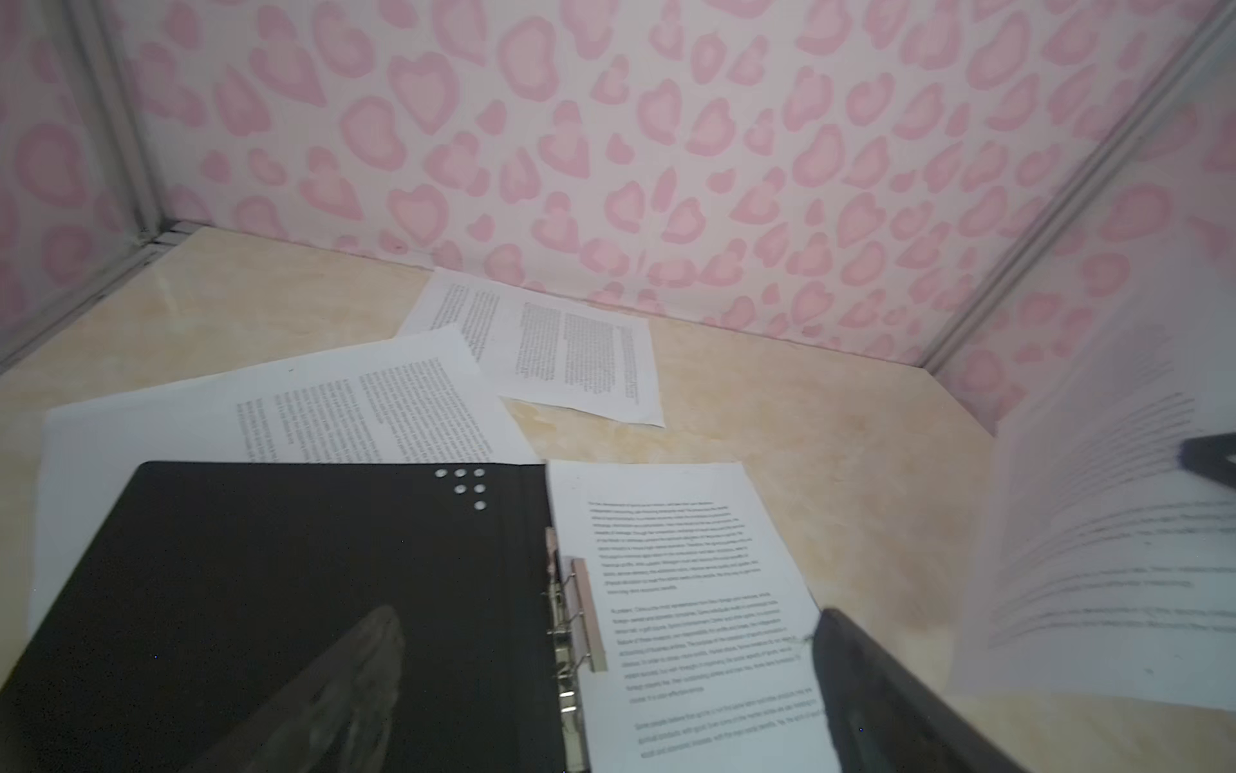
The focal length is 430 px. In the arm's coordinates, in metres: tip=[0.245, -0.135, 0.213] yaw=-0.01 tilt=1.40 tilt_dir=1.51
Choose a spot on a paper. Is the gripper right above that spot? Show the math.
Paper: pixel (560, 352)
Going straight down, the gripper lands: below the image
Offset right in the image ≈ 0.012 m
Offset up in the image ≈ 0.387 m
Image right, in the arm's axes = (cos(yaw), sin(yaw)) = (cos(-0.01), sin(-0.01)) = (1.000, -0.010)
Image up, in the arm's axes = (-sin(yaw), cos(yaw)) = (0.010, 1.000)
Move = offset right × image right + offset up × image up = 0.012 × (1.000, -0.010) + 0.387 × (0.010, 1.000) = (0.016, 0.387) m
New position = tip + move = (0.245, -0.135) + (0.016, 0.387) = (0.261, 0.252) m
Distance to move = √(0.016² + 0.387²) = 0.387 m
Lined up (within 0.02 m)? 0.387 ≥ 0.02, so no
